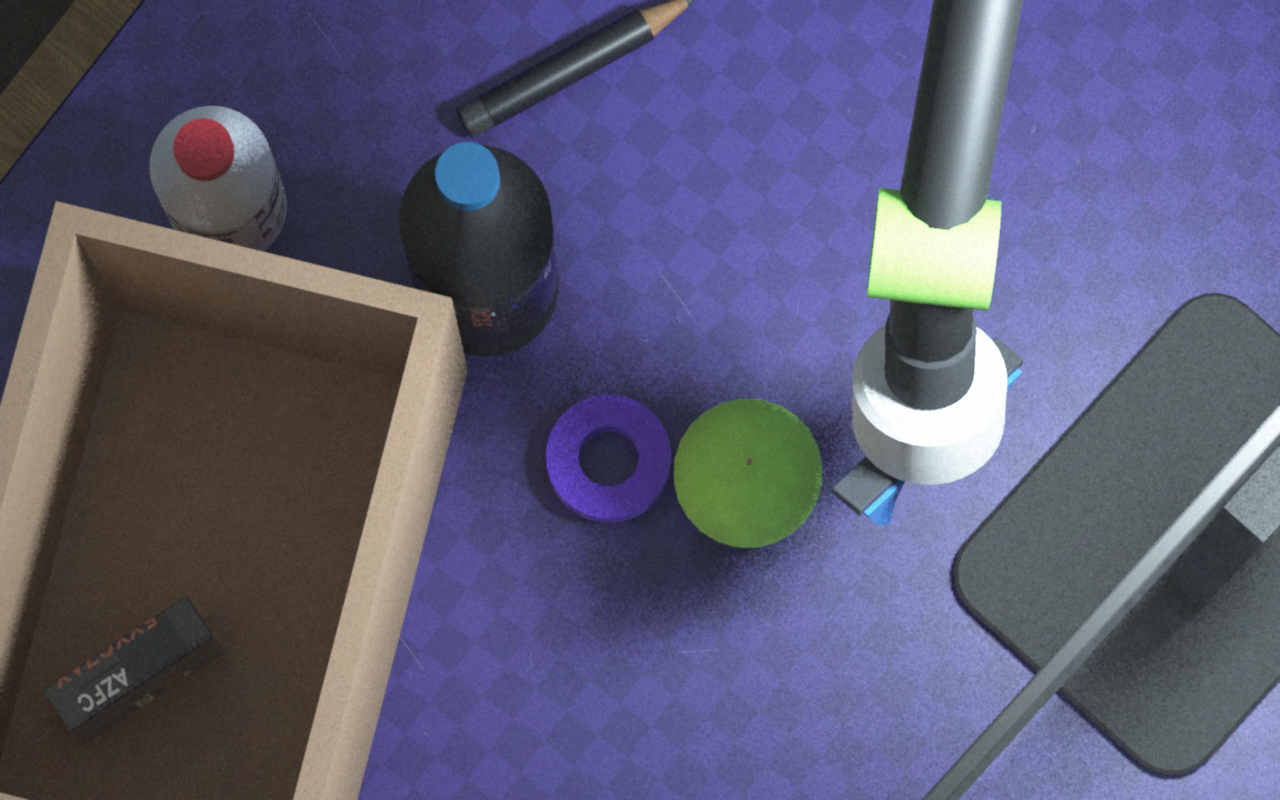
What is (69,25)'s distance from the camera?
3634 millimetres

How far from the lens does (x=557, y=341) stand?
106.81 inches

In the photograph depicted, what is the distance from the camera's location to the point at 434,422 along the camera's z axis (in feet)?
8.450

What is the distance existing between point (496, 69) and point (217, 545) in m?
0.296

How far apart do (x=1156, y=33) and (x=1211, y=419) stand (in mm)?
213

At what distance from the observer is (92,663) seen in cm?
261.0

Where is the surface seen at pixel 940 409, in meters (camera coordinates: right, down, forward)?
(0.144, 0.005, 2.448)

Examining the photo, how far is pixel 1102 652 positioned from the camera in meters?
2.676

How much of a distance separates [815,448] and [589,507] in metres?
0.124

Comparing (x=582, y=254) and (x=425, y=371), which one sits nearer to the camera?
(x=425, y=371)

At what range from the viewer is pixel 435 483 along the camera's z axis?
267.9cm

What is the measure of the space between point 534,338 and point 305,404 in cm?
12.6

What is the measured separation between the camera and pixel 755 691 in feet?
8.804

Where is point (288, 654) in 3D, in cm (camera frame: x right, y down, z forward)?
(-18.5, 13.4, 268.4)

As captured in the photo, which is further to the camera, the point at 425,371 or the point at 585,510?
the point at 585,510

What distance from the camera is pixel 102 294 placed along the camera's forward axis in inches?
103.72
